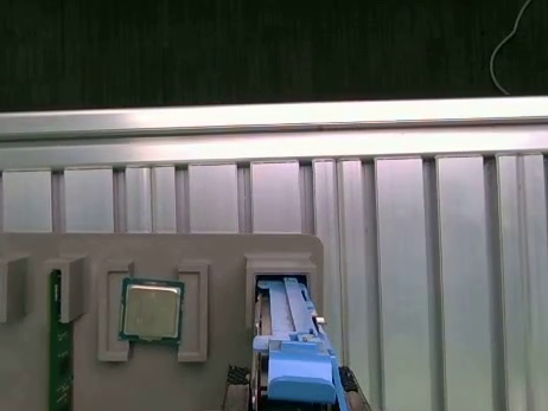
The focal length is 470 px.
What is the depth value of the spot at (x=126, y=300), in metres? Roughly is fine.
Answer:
roughly 0.28 m
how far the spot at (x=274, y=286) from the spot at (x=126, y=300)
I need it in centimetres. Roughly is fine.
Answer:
roughly 9 cm
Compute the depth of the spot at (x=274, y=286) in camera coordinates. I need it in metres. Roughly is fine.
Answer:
roughly 0.25 m
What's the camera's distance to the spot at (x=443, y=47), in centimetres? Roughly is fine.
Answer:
roughly 113 cm
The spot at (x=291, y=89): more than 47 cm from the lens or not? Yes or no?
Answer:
yes
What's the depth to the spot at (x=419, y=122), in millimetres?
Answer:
roughly 302 mm
